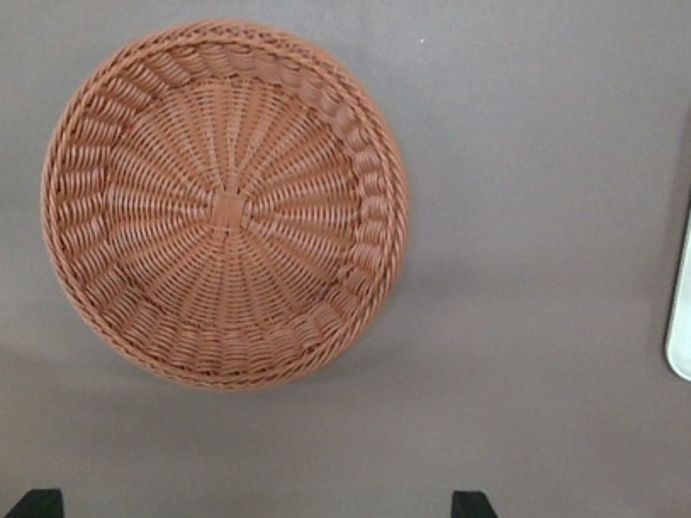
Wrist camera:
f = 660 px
Looking through the camera, the spot at x=274, y=248 is about 56.7 cm away.
The z-distance from the camera to the spot at x=314, y=427 is 61.1 cm.
Measured in 3D, the distance from the spot at x=180, y=119 to the spot at x=314, y=427 is 30.1 cm.
The estimated depth of the spot at x=11, y=349 from the camera is 58.7 cm.
The range from the camera to the spot at x=656, y=245 is 59.0 cm.
Going straight from the spot at x=11, y=349 to the spot at x=274, y=248 covers 26.4 cm.
Measured from the camera, the spot at x=224, y=309 is 57.6 cm away.
The range from the camera to the spot at x=180, y=119 is 54.5 cm.
